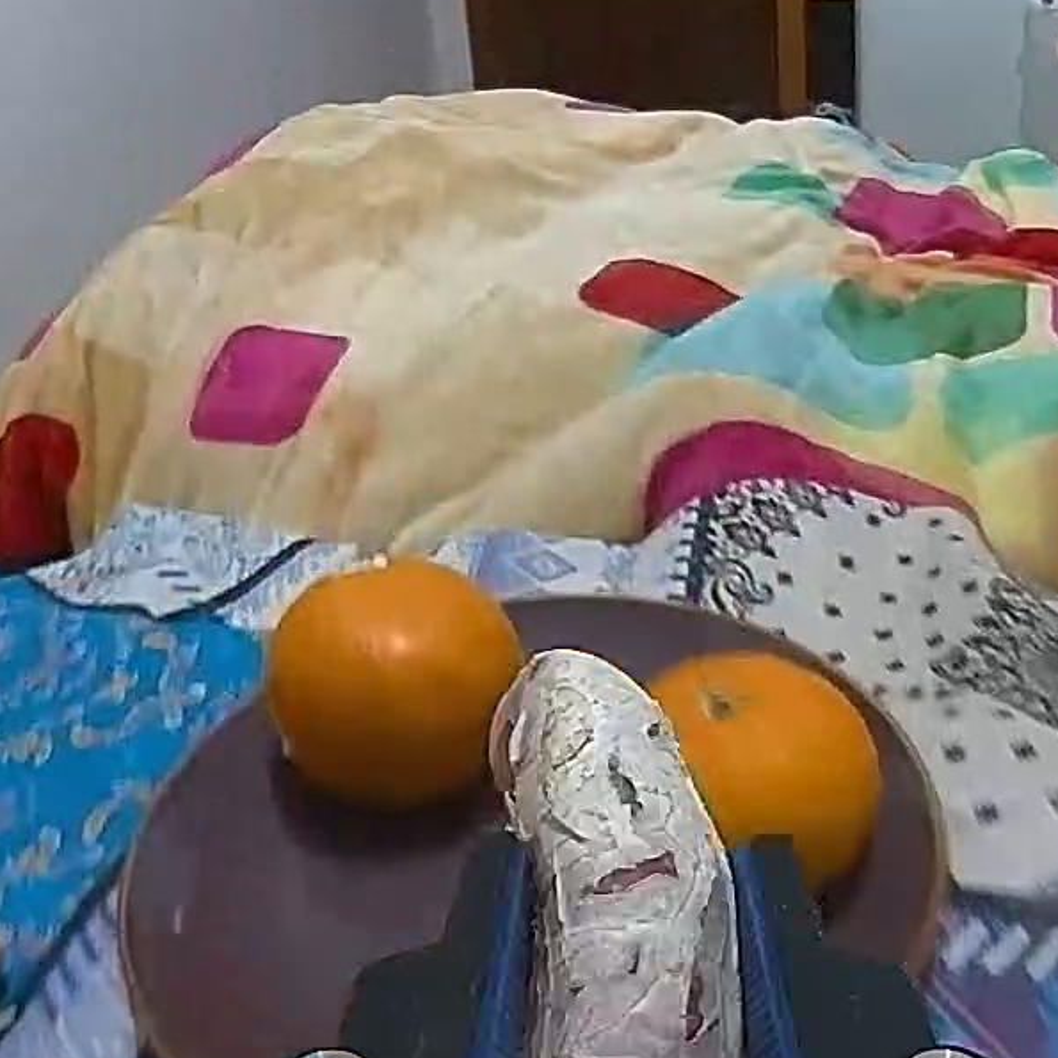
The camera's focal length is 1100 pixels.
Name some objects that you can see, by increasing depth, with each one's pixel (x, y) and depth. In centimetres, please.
1. orange fruit: [770, 744]; 22.7 cm
2. orange fruit: [384, 683]; 25.7 cm

